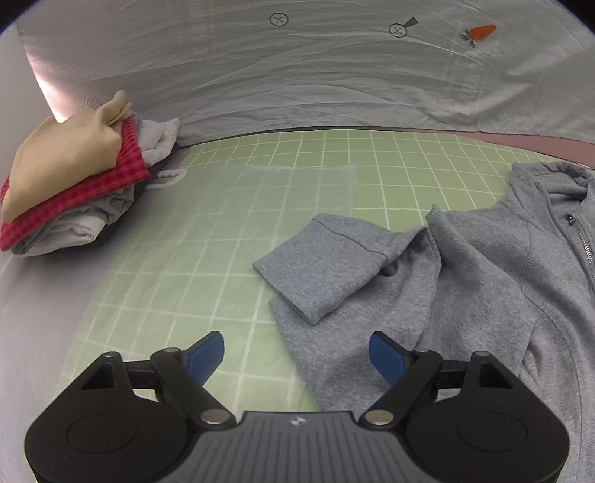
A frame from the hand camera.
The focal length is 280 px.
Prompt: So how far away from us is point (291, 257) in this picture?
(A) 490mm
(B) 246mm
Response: B

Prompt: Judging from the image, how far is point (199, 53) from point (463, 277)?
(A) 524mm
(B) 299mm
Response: A

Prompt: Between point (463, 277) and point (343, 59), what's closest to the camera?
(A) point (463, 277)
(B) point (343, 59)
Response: A

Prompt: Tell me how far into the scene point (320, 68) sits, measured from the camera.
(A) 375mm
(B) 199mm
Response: A

